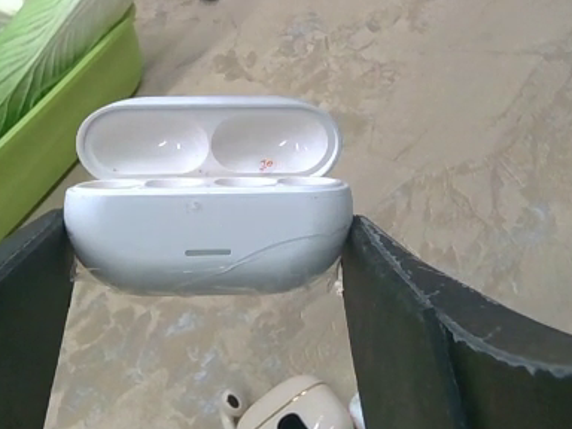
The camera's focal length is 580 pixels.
Measured from the camera, the charging case at x=209, y=198 is 12.5 cm away.
From the image, the width of the charging case at x=209, y=198 is estimated at 6.3 cm.
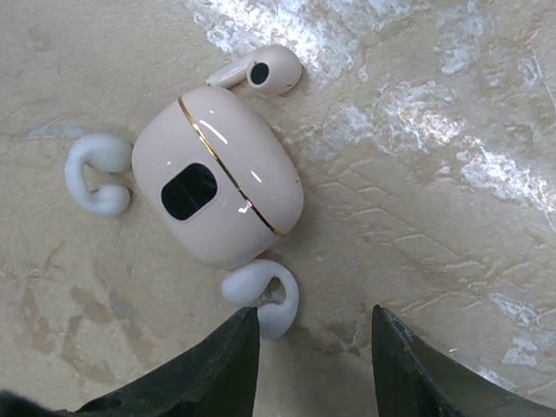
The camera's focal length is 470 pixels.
Measured from the camera, the hook-shaped white bud at x=103, y=152 is 15.0 cm away.
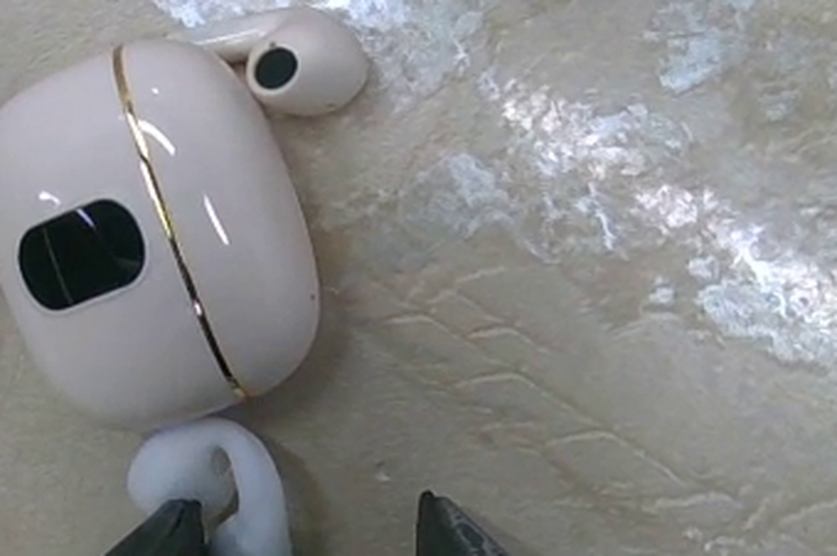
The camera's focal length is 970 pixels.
Measured from the camera, the charging case at x=139, y=212 is 13.0 cm away.
